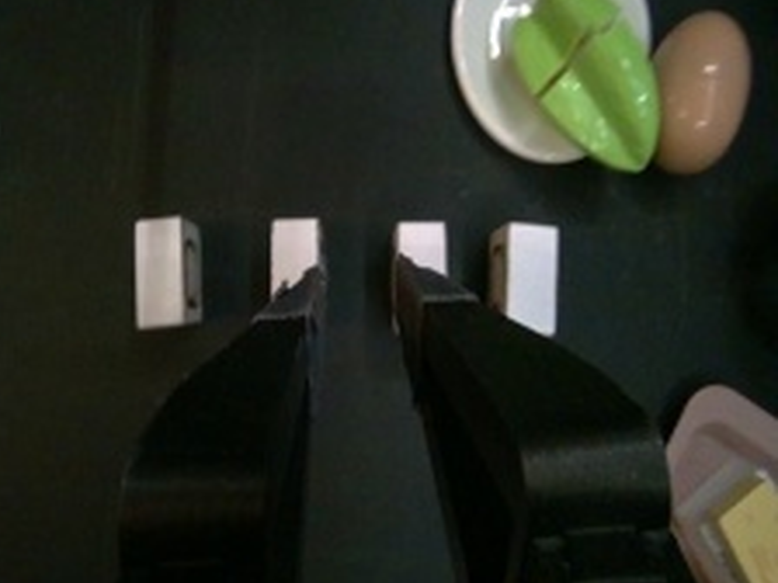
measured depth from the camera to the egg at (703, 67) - 23.1 centimeters
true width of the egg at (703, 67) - 3.7 centimeters
